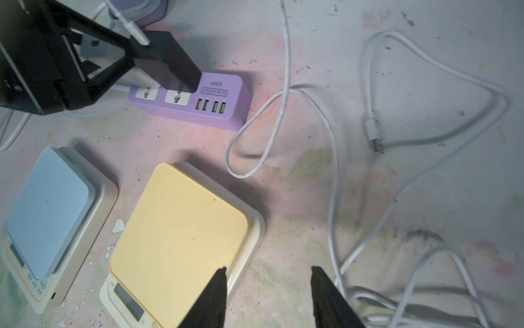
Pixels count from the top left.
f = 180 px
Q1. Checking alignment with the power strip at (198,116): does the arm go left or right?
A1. Left for the power strip at (198,116).

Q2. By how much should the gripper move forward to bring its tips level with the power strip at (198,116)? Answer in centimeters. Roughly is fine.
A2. The power strip at (198,116) is 15cm ahead.

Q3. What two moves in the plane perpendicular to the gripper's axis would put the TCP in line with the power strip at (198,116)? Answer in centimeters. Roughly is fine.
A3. It's 8cm left and 4cm up in the gripper's frame.

